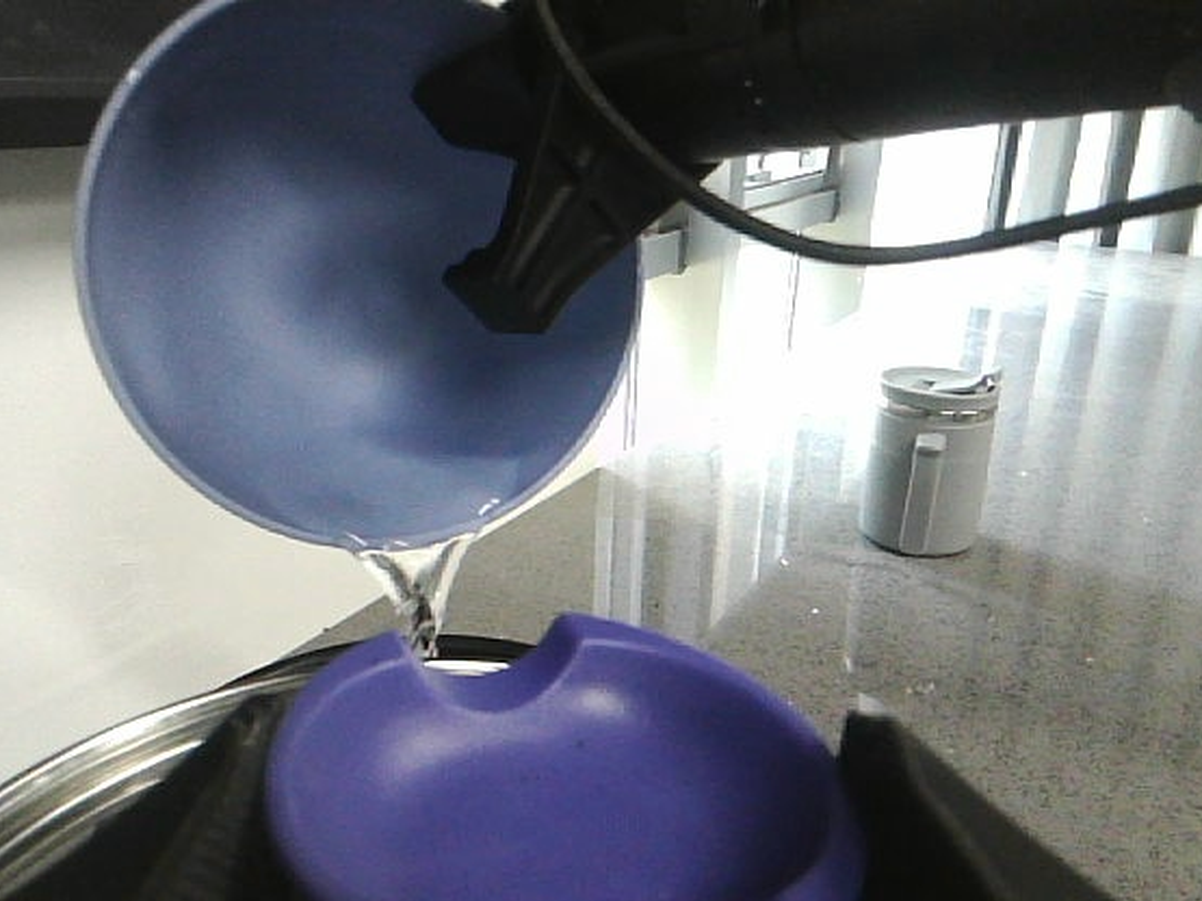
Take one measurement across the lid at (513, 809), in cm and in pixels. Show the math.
Physical size ≈ 5.4 cm
Edges: (273, 749), (857, 895)
Apparent size = √((857 - 273)² + (895 - 749)²) = 602 px
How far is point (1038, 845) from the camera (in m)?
0.089
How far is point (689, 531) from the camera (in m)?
0.826
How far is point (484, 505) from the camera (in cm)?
30.4
